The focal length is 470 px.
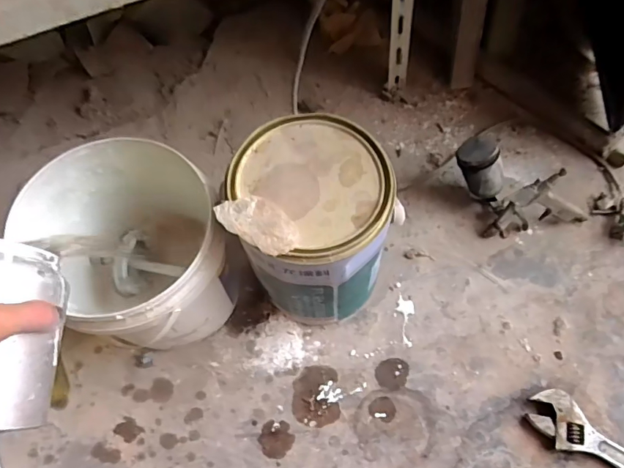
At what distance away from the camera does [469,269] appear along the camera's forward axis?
0.649 meters

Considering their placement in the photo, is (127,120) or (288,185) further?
(127,120)

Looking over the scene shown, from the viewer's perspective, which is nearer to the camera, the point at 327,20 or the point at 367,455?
the point at 367,455

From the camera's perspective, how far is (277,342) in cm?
61.0

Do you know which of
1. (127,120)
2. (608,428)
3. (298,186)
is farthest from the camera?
(127,120)

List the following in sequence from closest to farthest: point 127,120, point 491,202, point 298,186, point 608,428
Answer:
point 298,186
point 608,428
point 491,202
point 127,120

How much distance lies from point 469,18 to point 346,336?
0.501 metres

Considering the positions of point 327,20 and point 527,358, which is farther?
point 327,20

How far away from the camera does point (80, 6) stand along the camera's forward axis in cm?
52.0

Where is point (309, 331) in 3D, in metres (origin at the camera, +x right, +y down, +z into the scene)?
(-0.001, 0.133, 0.613)

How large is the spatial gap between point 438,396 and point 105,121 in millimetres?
656

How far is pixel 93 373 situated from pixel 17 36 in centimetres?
37.7

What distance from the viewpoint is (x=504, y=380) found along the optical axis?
1.857ft

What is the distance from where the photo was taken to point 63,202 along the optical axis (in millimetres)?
557

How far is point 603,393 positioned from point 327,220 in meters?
0.439

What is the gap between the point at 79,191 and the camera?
57.1 cm

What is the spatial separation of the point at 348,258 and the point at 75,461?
422 millimetres

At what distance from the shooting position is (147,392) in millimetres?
589

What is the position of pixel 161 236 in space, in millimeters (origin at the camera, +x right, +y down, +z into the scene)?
(-195, 10, 649)

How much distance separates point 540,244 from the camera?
2.202 ft

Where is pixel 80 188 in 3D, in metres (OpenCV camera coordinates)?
(-0.257, -0.045, 0.571)

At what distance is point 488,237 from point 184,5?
64.0cm

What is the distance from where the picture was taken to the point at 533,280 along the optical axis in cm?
63.6
